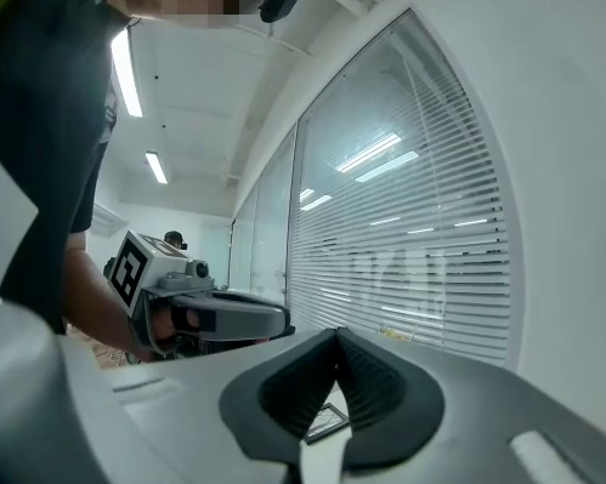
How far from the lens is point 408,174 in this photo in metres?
0.480

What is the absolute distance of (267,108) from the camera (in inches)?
105.22

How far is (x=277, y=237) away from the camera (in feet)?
4.746

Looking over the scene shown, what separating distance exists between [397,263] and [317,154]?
0.814 meters

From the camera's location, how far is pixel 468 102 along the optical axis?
0.296 metres

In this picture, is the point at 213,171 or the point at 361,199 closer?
the point at 361,199

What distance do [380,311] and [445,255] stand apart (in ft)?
0.890

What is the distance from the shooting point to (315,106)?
1.159 meters

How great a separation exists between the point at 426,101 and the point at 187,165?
520.7 centimetres

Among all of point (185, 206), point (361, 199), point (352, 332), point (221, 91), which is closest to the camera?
point (352, 332)

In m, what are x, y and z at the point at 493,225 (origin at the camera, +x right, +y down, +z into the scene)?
(0.406, -0.036, 0.268)

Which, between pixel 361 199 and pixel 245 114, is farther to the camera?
pixel 245 114

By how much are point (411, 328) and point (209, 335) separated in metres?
0.496

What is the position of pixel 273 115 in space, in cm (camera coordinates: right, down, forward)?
(-46.6, -175.8, 231.8)

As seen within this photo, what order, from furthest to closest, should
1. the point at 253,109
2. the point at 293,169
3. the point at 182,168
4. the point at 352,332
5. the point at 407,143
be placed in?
the point at 182,168
the point at 253,109
the point at 293,169
the point at 407,143
the point at 352,332

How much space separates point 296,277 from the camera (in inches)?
42.86

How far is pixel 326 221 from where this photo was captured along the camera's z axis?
0.869 metres

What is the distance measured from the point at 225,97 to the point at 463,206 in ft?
10.896

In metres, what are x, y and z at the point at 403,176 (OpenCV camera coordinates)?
(0.308, -0.207, 0.497)

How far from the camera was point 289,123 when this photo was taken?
5.188 ft

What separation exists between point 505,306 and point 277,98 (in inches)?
129.06

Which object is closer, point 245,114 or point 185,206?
point 245,114

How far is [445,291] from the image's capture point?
35.9 cm
